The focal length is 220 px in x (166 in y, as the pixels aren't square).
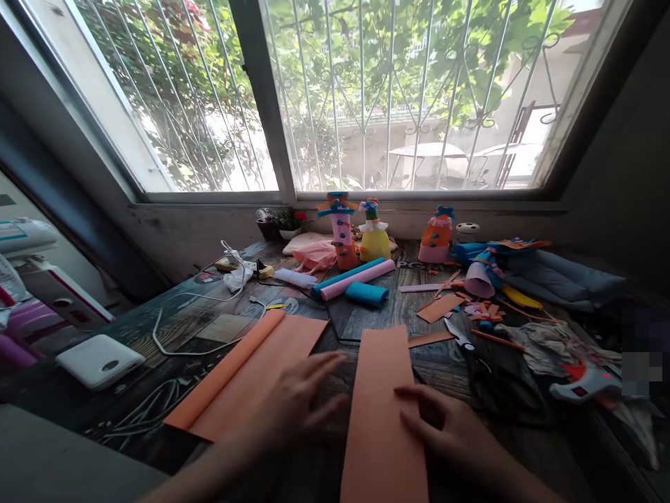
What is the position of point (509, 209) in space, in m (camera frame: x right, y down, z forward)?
(0.575, -0.185, 0.677)

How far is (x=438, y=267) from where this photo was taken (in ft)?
2.089

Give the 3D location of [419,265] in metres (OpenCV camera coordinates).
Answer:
(0.261, 0.058, 0.653)

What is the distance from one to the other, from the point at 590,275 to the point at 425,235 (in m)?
0.371

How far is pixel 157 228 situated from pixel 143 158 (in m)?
0.517

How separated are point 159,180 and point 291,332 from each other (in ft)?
5.136

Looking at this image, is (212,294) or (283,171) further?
(283,171)

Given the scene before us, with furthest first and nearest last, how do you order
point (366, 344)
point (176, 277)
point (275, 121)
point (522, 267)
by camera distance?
point (176, 277) > point (275, 121) > point (522, 267) > point (366, 344)

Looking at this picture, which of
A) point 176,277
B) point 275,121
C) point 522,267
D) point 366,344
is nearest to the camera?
point 366,344

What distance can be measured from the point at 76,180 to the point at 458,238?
190.1cm

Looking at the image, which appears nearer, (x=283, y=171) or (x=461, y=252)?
(x=461, y=252)

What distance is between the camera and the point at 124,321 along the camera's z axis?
1.804 ft

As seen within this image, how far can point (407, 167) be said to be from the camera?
133.25 inches

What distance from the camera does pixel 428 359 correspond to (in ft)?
1.191

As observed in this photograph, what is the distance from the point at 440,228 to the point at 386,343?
43.0cm

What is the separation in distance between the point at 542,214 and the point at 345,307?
748 mm

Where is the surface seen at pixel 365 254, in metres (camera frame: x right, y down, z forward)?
(0.101, 0.014, 0.706)

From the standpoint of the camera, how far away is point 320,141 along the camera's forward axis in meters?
3.476

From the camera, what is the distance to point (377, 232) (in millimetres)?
644

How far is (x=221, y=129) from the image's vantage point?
241.6 cm

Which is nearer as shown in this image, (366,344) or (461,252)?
(366,344)

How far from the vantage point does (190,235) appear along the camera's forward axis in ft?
4.406

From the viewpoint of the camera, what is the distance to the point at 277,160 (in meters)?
0.824
